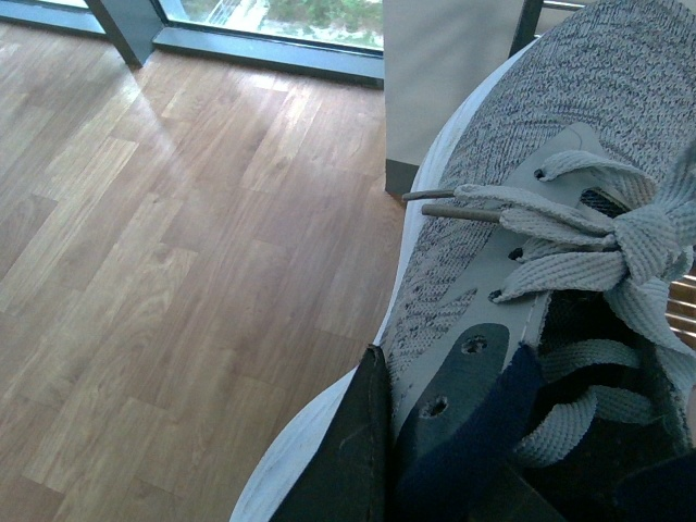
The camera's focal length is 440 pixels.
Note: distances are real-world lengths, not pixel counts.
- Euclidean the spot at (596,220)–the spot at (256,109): 114cm
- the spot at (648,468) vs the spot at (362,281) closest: the spot at (648,468)
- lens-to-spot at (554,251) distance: 9cm
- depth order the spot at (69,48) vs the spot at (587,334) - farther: the spot at (69,48)
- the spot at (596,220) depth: 9cm
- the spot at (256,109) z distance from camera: 112cm
